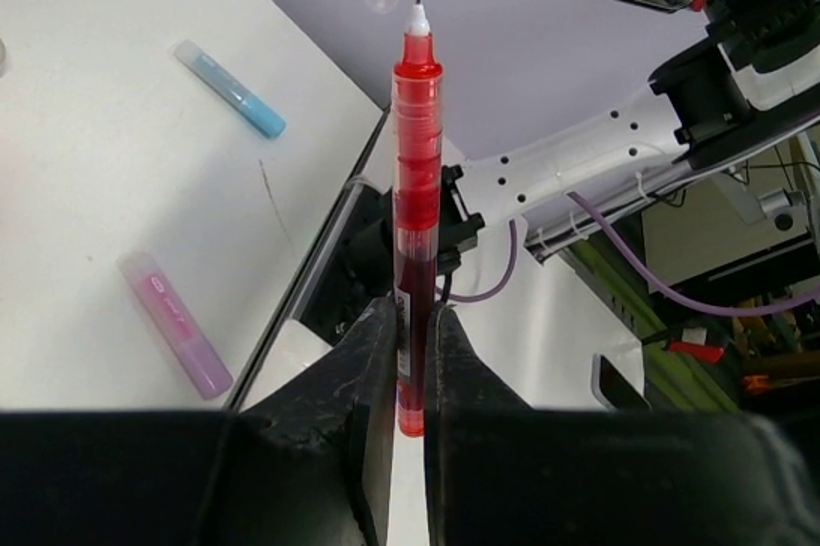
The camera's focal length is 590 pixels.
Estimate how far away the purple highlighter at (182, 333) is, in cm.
42.9
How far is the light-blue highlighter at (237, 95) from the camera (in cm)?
53.2
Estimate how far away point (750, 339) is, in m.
4.198
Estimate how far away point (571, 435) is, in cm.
3.3
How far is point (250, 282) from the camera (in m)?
0.498
